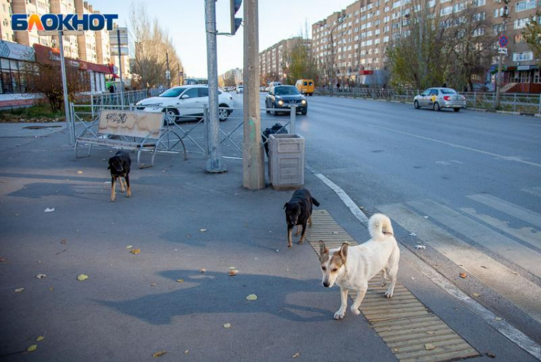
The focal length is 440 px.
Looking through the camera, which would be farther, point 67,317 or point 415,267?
point 415,267

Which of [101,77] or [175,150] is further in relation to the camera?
[101,77]

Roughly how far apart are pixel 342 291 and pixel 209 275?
155 centimetres

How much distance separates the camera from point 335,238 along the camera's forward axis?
574 cm

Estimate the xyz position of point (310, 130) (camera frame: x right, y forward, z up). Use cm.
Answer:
(165, 1786, 204)

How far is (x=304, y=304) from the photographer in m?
4.07

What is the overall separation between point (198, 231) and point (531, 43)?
28085 mm

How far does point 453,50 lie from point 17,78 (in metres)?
41.5

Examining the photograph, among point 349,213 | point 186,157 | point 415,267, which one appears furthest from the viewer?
point 186,157

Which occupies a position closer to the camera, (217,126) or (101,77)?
(217,126)

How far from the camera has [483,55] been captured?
60219 mm

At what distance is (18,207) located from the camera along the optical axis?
285 inches

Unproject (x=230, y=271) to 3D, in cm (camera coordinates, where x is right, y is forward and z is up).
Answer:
(-44, 475, -98)

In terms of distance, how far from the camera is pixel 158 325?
146 inches

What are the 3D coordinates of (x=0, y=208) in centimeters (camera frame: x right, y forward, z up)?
(-444, 720, -44)

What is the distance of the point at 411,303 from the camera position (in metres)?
4.09

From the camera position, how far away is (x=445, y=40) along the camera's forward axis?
48.4 meters

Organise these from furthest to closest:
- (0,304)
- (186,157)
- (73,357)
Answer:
(186,157)
(0,304)
(73,357)

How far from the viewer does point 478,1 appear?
68.9 m

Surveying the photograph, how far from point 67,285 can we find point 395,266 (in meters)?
3.28

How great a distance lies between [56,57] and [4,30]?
36791 millimetres

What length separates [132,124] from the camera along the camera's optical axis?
11492 mm

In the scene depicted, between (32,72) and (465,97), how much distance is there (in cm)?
2932
